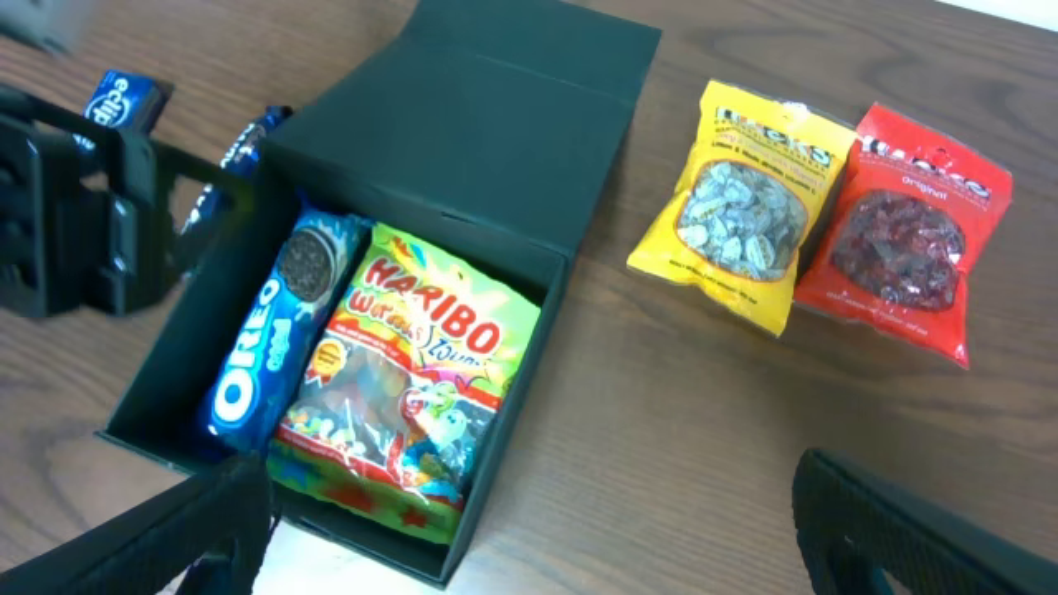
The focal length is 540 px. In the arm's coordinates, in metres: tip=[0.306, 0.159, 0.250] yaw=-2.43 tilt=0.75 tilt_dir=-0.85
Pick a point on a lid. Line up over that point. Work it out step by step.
Lid: pixel (471, 123)
Spot straight below the gripper: (531, 478)
Gap right in the picture ≈ -0.041 m
Gap up in the picture ≈ 0.232 m
Picture right, in the arm's axes = (cos(yaw), sin(yaw)) = (cos(-2.43), sin(-2.43)) = (-0.757, -0.653)
Picture up, in the arm's axes = (-sin(yaw), cos(yaw)) = (0.653, -0.757)
Move = gap right · picture right + gap up · picture up = -0.041 · (-0.757, -0.653) + 0.232 · (0.653, -0.757) = (0.183, -0.149) m
Target = tip + move = (0.306, 0.159) + (0.183, -0.149) = (0.489, 0.010) m
Distance to move = √(0.183² + (-0.149)²) = 0.236 m
Lined up before the move (within 0.02 m)? 0.236 ≥ 0.02, so no
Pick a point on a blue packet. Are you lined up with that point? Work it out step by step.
Blue packet: pixel (252, 394)
Spot straight below the gripper: (531, 478)
Gap right in the picture ≈ -0.164 m
Gap up in the picture ≈ 0.046 m
Picture right, in the arm's axes = (cos(yaw), sin(yaw)) = (cos(-2.43), sin(-2.43)) = (-0.757, -0.653)
Picture up, in the arm's axes = (-sin(yaw), cos(yaw)) = (0.653, -0.757)
Move = gap right · picture right + gap up · picture up = -0.164 · (-0.757, -0.653) + 0.046 · (0.653, -0.757) = (0.154, 0.072) m
Target = tip + move = (0.306, 0.159) + (0.154, 0.072) = (0.460, 0.231) m
Distance to move = √(0.154² + 0.072²) = 0.170 m
Lined up (within 0.02 m)? 0.170 ≥ 0.02, so no
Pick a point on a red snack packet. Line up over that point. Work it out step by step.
Red snack packet: pixel (923, 200)
Spot straight below the gripper: (531, 478)
Gap right in the picture ≈ 0.264 m
Gap up in the picture ≈ 0.176 m
Picture right, in the arm's axes = (cos(yaw), sin(yaw)) = (cos(-2.43), sin(-2.43)) = (-0.757, -0.653)
Picture up, in the arm's axes = (-sin(yaw), cos(yaw)) = (0.653, -0.757)
Move = gap right · picture right + gap up · picture up = 0.264 · (-0.757, -0.653) + 0.176 · (0.653, -0.757) = (-0.085, -0.306) m
Target = tip + move = (0.306, 0.159) + (-0.085, -0.306) = (0.221, -0.147) m
Distance to move = √((-0.085)² + (-0.306)²) = 0.318 m
Lined up before the move (within 0.02 m)? 0.318 ≥ 0.02, so no
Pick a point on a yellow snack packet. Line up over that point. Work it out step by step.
Yellow snack packet: pixel (724, 237)
Spot straight below the gripper: (531, 478)
Gap right in the picture ≈ 0.129 m
Gap up in the picture ≈ 0.153 m
Picture right, in the arm's axes = (cos(yaw), sin(yaw)) = (cos(-2.43), sin(-2.43)) = (-0.757, -0.653)
Picture up, in the arm's axes = (-sin(yaw), cos(yaw)) = (0.653, -0.757)
Move = gap right · picture right + gap up · picture up = 0.129 · (-0.757, -0.653) + 0.153 · (0.653, -0.757) = (0.002, -0.200) m
Target = tip + move = (0.306, 0.159) + (0.002, -0.200) = (0.308, -0.041) m
Distance to move = √(0.002² + (-0.200)²) = 0.200 m
Lined up before the move (within 0.02 m)? 0.200 ≥ 0.02, so no
